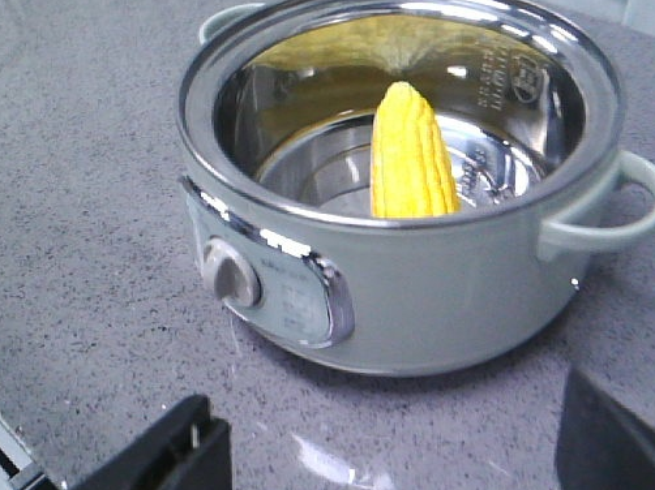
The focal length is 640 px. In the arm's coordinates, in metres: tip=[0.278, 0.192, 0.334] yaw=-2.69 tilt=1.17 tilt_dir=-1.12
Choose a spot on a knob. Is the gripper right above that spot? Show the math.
Knob: at (228, 275)
Going straight down, the gripper lands: below the picture
Gap right in the picture ≈ -0.080 m
Gap up in the picture ≈ 0.167 m
Picture right, in the arm's axes = (cos(yaw), sin(yaw)) = (cos(-2.69), sin(-2.69)) = (-0.900, -0.436)
Picture up, in the arm's axes = (-sin(yaw), cos(yaw)) = (0.436, -0.900)
Move = gap right × picture right + gap up × picture up = -0.080 × (-0.900, -0.436) + 0.167 × (0.436, -0.900) = (0.145, -0.115) m
Target = tip + move = (0.278, 0.192) + (0.145, -0.115) = (0.423, 0.077) m
Distance to move = √(0.145² + (-0.115)²) = 0.185 m
Lined up (within 0.02 m)? 0.185 ≥ 0.02, so no
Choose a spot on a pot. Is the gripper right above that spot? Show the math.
Pot: at (368, 295)
Going straight down, the gripper lands: below the picture
Gap right in the picture ≈ -0.010 m
Gap up in the picture ≈ 0.144 m
Picture right, in the arm's axes = (cos(yaw), sin(yaw)) = (cos(-2.69), sin(-2.69)) = (-0.900, -0.436)
Picture up, in the arm's axes = (-sin(yaw), cos(yaw)) = (0.436, -0.900)
Move = gap right × picture right + gap up × picture up = -0.010 × (-0.900, -0.436) + 0.144 × (0.436, -0.900) = (0.072, -0.125) m
Target = tip + move = (0.278, 0.192) + (0.072, -0.125) = (0.350, 0.067) m
Distance to move = √(0.072² + (-0.125)²) = 0.144 m
Lined up (within 0.02 m)? 0.144 ≥ 0.02, so no
